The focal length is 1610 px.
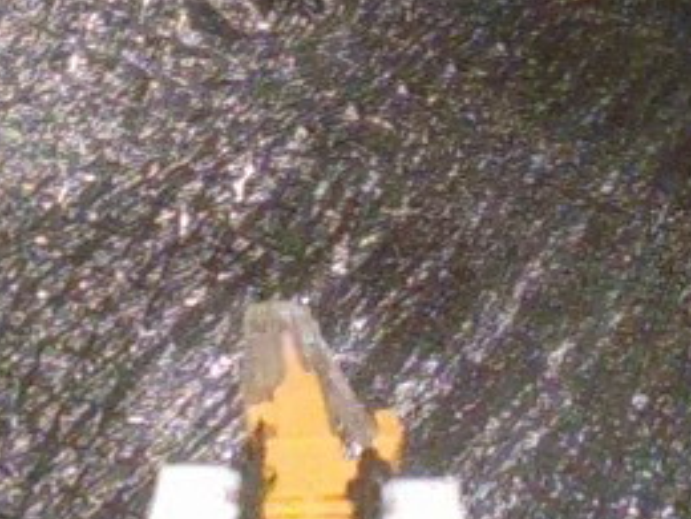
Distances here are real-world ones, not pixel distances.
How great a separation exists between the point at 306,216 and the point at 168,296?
0.04m

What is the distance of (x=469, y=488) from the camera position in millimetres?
357

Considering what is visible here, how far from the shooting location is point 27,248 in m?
0.35

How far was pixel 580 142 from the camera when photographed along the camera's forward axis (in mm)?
374

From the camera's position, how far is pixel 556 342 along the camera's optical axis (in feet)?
1.20

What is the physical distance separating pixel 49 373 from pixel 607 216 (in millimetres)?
130

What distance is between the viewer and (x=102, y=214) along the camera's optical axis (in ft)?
1.15

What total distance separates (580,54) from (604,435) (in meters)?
0.09

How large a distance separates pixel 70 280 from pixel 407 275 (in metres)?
0.07

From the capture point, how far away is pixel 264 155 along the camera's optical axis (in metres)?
0.36

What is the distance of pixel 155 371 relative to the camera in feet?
1.14

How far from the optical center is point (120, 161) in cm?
35.2

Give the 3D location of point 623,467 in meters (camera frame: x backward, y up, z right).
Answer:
(-0.362, -0.046, 0.061)

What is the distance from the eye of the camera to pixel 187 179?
1.162ft

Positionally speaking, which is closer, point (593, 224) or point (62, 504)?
point (62, 504)

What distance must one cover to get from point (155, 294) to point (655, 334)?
0.11 m

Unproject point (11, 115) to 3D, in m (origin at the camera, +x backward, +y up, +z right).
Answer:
(-0.347, 0.031, -0.072)

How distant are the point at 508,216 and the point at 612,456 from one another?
0.06 metres

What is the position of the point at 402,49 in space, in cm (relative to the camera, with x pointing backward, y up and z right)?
(-36.7, 4.8, 1.3)
